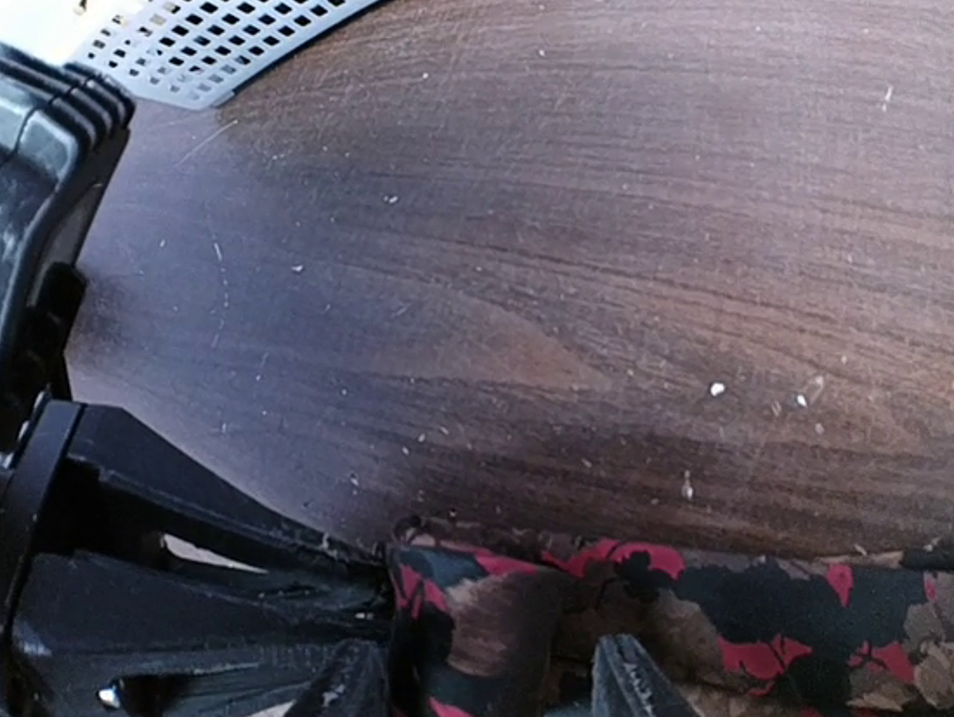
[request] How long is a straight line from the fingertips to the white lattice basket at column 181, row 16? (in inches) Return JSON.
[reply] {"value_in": 10.8}
